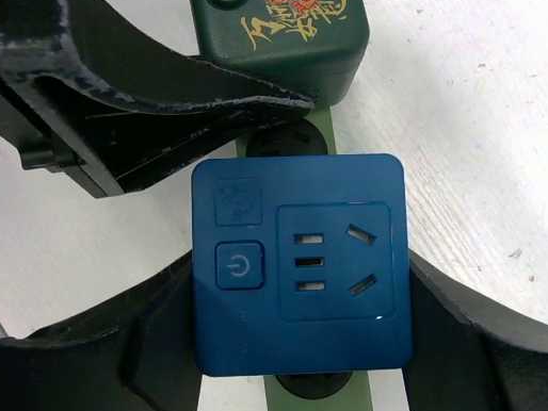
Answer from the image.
Would you mind estimating how wide the blue cube plug at (300, 249) is? Report lengths in cm. 5.8cm
